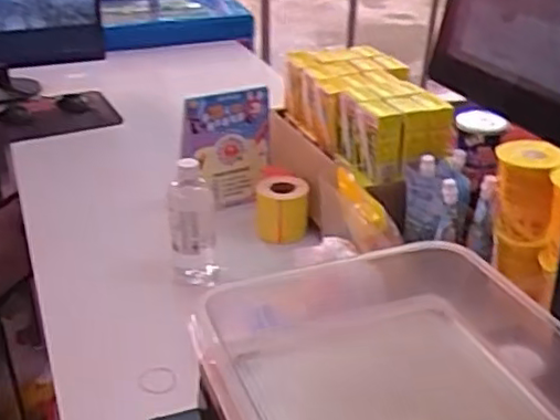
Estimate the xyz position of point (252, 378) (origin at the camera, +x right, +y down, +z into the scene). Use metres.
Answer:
(-0.024, 0.145, 0.623)

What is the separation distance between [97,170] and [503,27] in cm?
104.5

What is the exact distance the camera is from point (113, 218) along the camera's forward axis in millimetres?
1271

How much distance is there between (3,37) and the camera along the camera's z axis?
1714mm

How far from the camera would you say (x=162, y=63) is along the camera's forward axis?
1922 millimetres

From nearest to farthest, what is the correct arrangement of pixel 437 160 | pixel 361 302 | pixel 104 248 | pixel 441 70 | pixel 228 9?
pixel 441 70 → pixel 361 302 → pixel 437 160 → pixel 104 248 → pixel 228 9

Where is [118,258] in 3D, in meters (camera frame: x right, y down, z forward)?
(-0.267, 0.080, 1.199)

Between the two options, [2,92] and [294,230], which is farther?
[2,92]

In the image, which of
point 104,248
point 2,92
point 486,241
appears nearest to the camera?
point 486,241

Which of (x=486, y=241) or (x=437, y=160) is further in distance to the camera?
(x=437, y=160)

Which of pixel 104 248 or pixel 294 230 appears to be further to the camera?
pixel 104 248

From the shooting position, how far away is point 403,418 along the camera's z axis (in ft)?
1.946

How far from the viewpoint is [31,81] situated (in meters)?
1.772

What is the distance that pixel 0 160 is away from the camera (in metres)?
1.559

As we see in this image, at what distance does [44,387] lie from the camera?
1.591 m

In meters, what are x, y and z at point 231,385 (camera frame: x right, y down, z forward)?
(-0.041, 0.149, 0.617)

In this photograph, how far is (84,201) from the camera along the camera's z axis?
4.509ft

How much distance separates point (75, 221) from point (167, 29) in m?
1.137

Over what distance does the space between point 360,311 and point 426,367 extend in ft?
0.350

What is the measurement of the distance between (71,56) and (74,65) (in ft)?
0.074

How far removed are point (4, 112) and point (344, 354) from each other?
4.043ft

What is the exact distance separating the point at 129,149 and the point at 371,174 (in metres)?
0.592

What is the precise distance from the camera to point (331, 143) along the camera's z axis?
1.215 m
